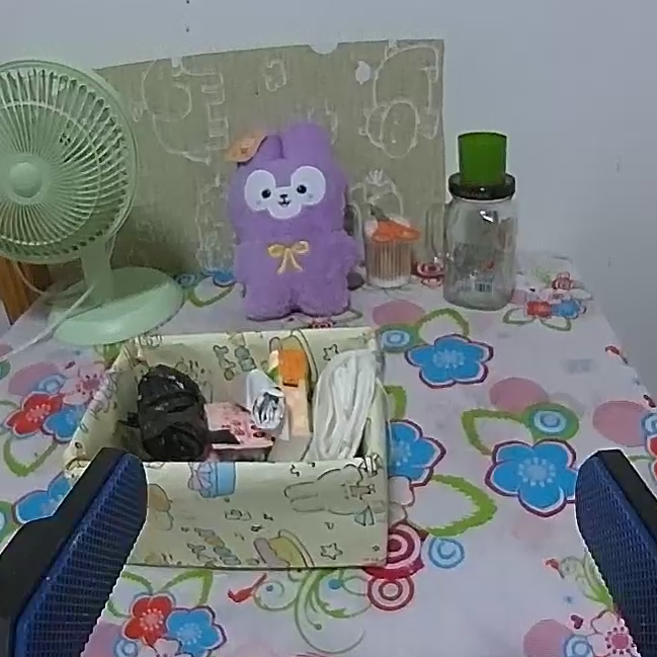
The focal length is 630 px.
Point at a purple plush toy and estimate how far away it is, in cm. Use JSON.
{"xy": [289, 196], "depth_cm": 67.9}
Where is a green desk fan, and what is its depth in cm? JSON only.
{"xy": [35, 146], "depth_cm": 52.2}
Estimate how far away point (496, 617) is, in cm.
33.6
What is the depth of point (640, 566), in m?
0.084
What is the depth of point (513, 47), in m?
0.688
